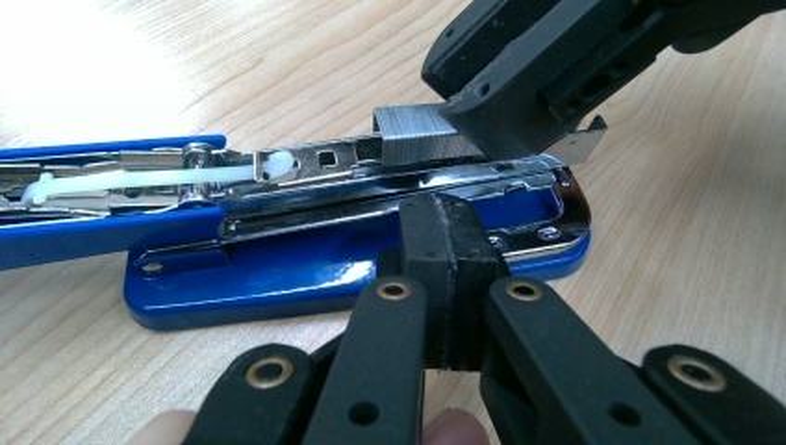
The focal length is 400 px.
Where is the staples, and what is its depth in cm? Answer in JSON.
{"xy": [414, 132], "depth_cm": 9.9}
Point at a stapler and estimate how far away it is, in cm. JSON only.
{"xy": [306, 269], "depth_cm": 10.7}
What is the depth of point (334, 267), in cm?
10.8
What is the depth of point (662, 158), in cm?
15.6
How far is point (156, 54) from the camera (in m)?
0.171
